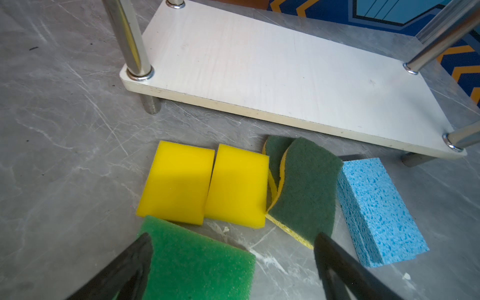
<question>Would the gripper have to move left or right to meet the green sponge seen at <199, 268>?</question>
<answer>From what I can see, left.</answer>
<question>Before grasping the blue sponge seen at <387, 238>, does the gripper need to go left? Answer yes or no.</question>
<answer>no</answer>
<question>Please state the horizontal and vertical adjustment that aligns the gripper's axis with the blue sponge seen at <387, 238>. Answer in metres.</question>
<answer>Go 0.195 m to the right and 0.102 m down.</answer>
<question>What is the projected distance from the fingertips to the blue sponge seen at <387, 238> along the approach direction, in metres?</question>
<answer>Close to 0.077 m.</answer>
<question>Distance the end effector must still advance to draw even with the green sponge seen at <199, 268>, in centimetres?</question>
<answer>Roughly 2.8 cm ahead of the tips.</answer>
